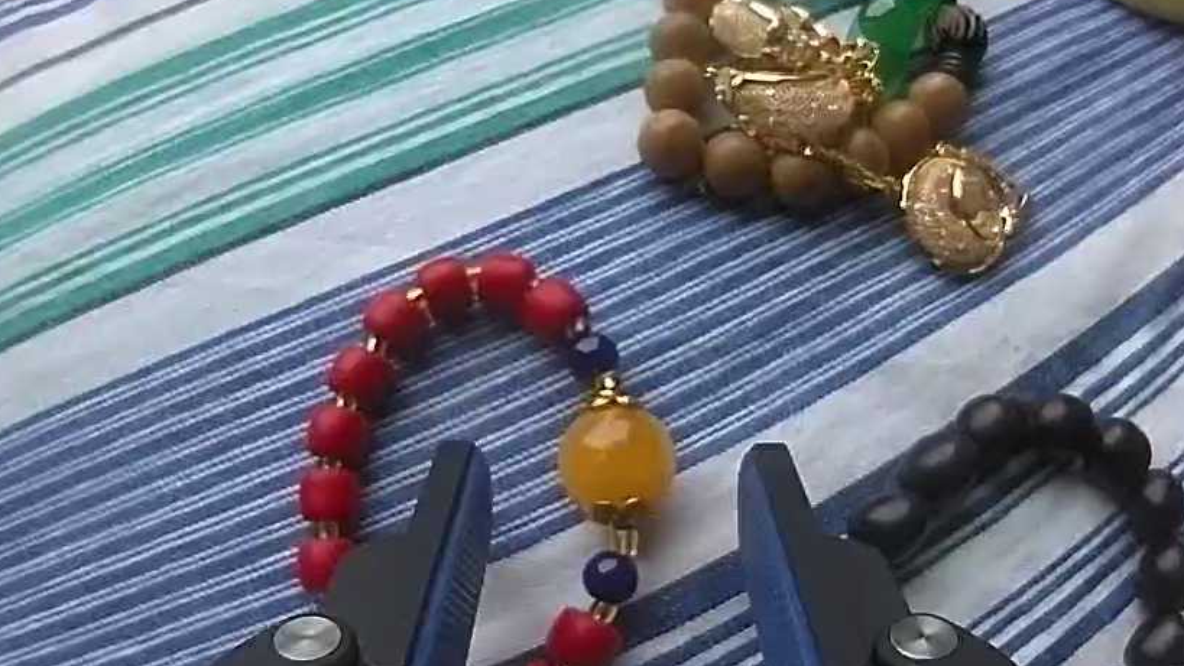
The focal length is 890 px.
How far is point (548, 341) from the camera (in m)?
0.142
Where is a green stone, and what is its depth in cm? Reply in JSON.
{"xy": [899, 12], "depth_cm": 16.8}
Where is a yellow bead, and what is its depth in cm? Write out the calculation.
Position in the image: (618, 455)
Edges: (557, 460), (674, 452)
Size in the image = √((674 − 557)² + (460 − 452)²) = 117 px
True size ≈ 1.7 cm
Depth = focal length × true size ÷ size in the image = 890 × 1.7 ÷ 117 = 12.9 cm
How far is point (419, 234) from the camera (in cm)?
15.0
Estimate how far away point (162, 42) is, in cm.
16.7
